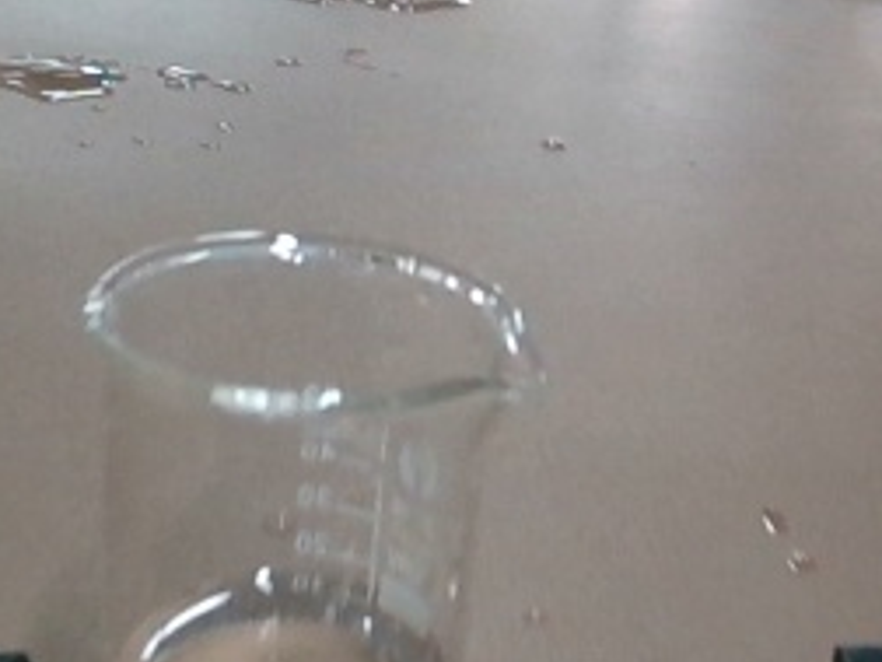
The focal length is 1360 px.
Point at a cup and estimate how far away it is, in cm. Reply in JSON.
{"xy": [229, 635], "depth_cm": 17.7}
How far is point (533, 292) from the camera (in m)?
0.34
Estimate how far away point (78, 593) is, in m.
0.20
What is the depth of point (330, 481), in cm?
18.7
